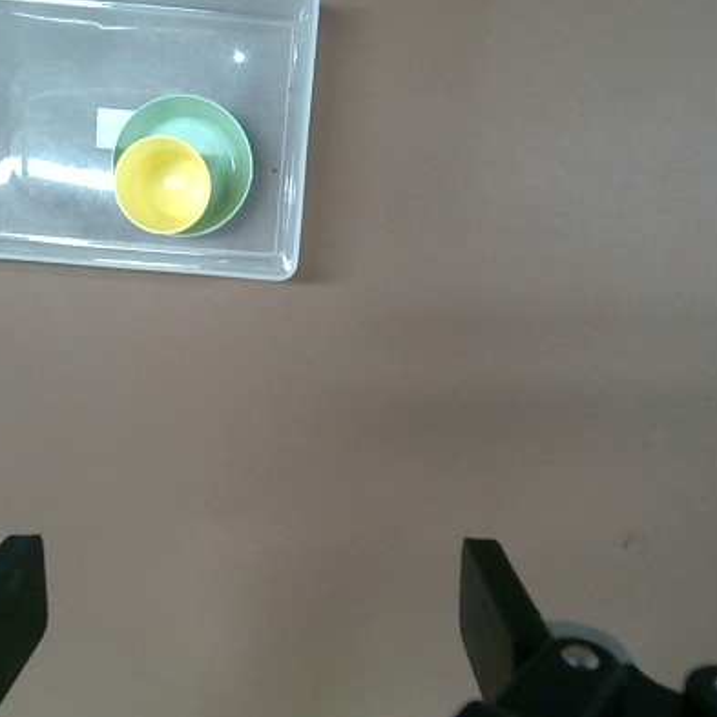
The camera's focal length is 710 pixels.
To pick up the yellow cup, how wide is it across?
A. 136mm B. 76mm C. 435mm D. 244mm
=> B. 76mm
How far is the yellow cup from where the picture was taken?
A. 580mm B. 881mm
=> A. 580mm
